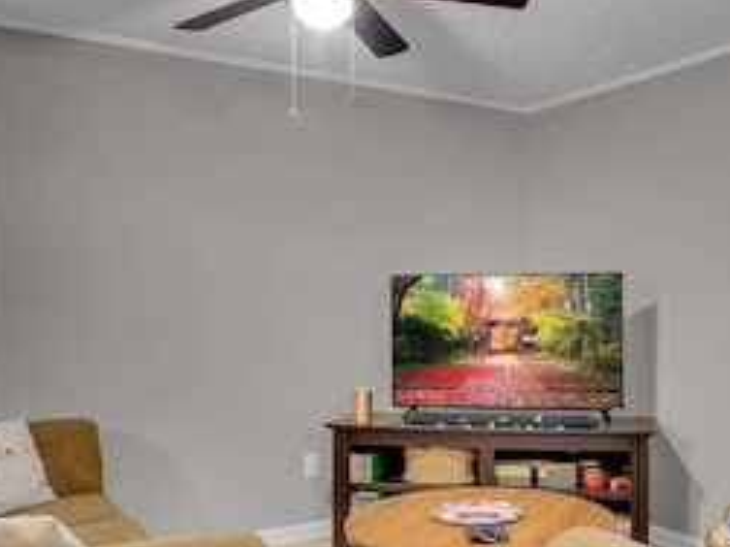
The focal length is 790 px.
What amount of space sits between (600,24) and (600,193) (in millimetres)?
1080

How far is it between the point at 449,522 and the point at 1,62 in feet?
8.96

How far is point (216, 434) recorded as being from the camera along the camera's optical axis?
3.99 metres

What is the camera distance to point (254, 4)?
2.60m

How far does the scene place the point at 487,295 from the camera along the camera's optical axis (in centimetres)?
386

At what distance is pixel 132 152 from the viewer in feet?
12.9

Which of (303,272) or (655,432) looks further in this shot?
(303,272)

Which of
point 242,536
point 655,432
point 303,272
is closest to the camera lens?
point 242,536

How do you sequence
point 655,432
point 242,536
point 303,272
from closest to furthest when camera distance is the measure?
point 242,536 → point 655,432 → point 303,272

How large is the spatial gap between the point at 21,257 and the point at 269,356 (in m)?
1.17

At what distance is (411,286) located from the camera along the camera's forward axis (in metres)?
3.96

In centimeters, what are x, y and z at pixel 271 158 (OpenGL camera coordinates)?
(-43, 58, -416)

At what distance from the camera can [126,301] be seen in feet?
12.7

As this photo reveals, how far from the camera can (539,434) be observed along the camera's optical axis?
3.58m

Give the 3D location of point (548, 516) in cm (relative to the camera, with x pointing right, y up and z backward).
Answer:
(64, -83, -262)

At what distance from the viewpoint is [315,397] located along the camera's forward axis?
13.8 ft

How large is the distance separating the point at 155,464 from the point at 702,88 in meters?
3.11

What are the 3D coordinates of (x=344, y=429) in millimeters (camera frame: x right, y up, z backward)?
(-64, -747, -3852)

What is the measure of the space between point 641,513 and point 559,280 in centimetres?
114

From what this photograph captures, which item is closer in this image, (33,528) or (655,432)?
(33,528)

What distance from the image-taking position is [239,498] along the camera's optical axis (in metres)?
4.02

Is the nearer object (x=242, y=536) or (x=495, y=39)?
(x=242, y=536)

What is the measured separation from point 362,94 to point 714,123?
6.05 ft
